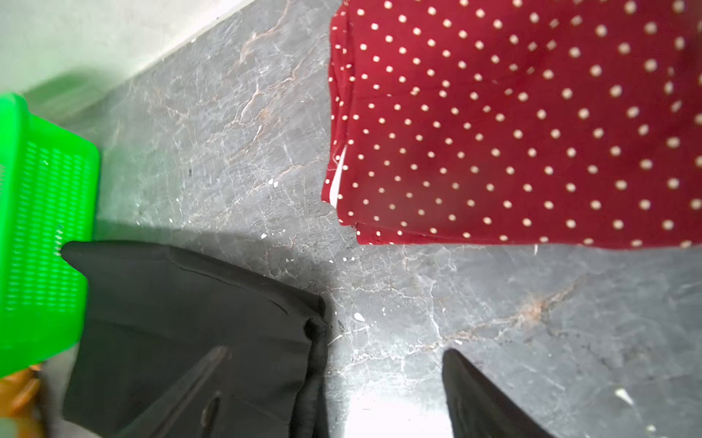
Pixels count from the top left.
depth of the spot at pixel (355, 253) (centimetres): 21.2
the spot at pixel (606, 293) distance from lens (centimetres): 14.7
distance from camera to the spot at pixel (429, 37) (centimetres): 14.4
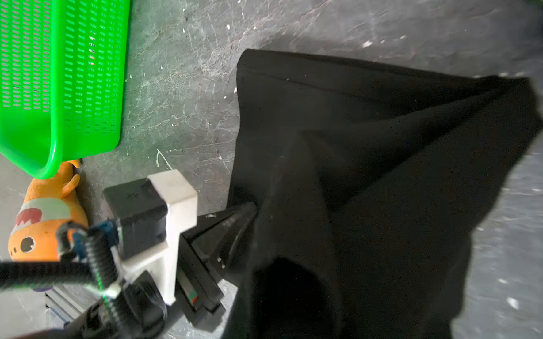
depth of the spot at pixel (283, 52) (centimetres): 20.7
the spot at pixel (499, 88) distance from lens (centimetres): 14.4
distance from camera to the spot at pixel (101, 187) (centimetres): 36.6
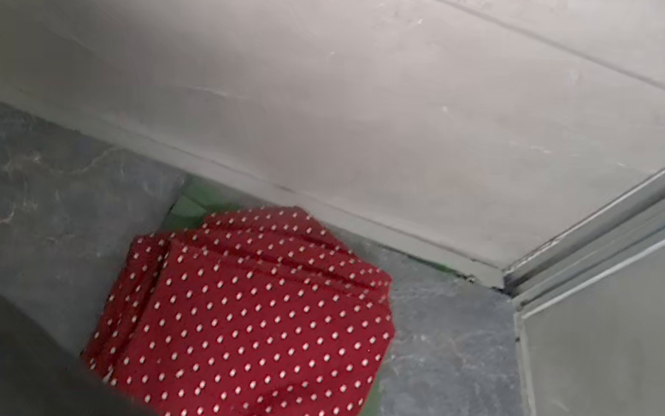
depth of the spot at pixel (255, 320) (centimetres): 42.9
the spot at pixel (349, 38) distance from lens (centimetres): 45.8
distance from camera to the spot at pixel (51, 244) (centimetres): 43.6
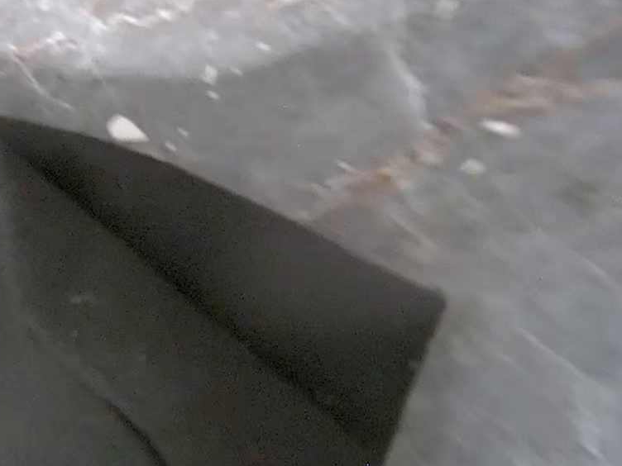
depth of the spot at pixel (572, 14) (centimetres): 11.0
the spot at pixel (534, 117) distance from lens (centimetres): 11.1
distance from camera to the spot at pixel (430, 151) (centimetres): 11.4
